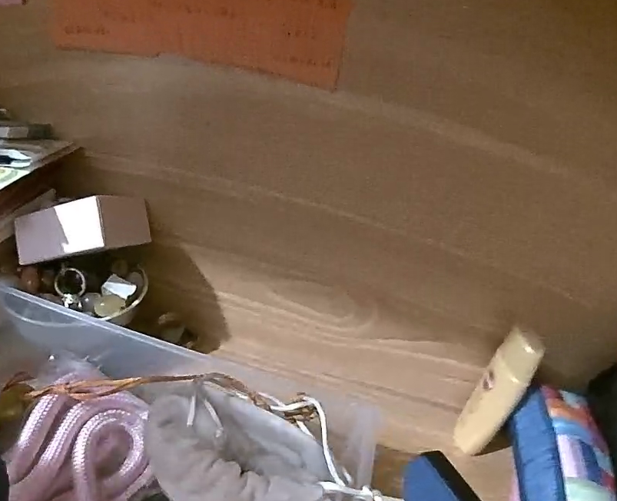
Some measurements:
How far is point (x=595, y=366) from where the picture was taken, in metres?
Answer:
Maybe 0.336 metres.
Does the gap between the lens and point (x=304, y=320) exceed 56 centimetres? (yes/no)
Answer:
no
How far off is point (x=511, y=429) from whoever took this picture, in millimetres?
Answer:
It's about 307 millimetres away.
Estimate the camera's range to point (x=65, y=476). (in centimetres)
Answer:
18.2 centimetres from the camera.
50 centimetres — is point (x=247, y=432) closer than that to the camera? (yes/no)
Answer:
yes
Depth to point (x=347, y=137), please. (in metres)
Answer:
0.308 metres from the camera.
